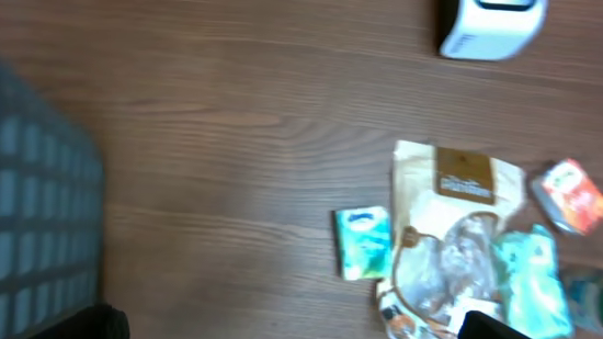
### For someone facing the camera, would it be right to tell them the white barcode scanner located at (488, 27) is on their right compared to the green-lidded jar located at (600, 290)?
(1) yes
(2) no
1

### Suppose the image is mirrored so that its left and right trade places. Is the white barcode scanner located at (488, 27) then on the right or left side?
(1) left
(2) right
1

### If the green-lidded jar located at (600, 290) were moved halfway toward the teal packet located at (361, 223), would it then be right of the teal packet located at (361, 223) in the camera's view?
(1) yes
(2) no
1

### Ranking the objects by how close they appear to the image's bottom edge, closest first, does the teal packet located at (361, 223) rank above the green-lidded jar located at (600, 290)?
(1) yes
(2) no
2

